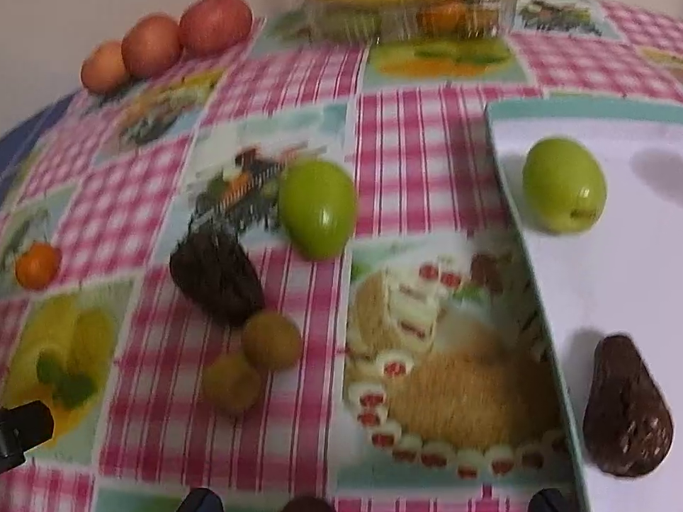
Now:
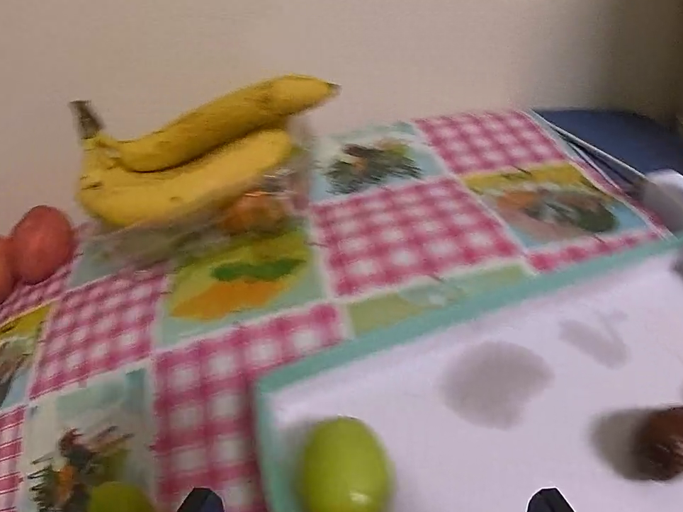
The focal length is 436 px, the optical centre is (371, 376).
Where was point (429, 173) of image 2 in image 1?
[609, 36]
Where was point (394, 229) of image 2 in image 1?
[585, 59]
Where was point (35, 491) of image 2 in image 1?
[193, 198]
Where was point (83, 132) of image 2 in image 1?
out of view
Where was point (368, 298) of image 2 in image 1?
[568, 92]
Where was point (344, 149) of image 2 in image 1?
[533, 2]
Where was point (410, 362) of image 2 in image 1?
[606, 139]
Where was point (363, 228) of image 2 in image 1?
[557, 52]
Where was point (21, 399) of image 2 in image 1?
[188, 130]
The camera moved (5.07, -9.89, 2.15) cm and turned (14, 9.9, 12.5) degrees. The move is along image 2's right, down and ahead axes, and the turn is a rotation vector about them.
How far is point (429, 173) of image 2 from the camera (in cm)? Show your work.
Match in image 1: (609, 36)
Lens distortion: too large to triangulate
Depth by eye ~ 34.1 cm
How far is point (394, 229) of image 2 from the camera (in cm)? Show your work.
Match in image 1: (585, 59)
Lens distortion: too large to triangulate
Depth by eye ~ 29.0 cm
